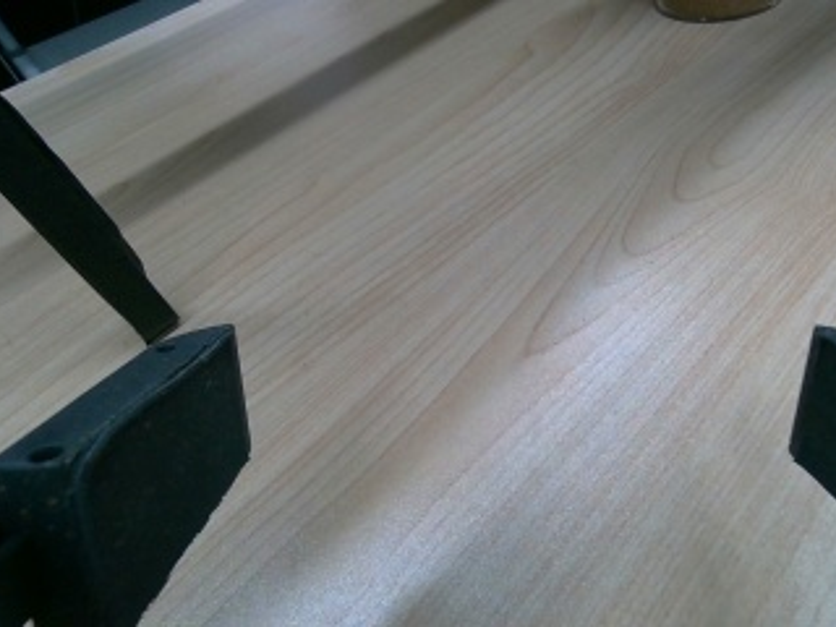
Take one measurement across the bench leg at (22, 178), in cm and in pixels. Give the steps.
True size ≈ 1.5 cm
Edges: (3, 195), (54, 153)
Size in the image = √((54 - 3)² + (195 - 153)²) = 66 px
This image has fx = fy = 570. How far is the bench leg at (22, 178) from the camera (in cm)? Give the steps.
Depth = focal length · true size / size in the image = 570 · 1.5 / 66 = 13.0 cm
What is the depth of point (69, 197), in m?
0.144
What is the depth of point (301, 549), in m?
0.125
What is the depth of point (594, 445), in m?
0.129
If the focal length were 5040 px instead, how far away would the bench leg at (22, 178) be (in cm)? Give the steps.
Depth = focal length · true size / size in the image = 5040 · 1.5 / 66 = 114.5 cm
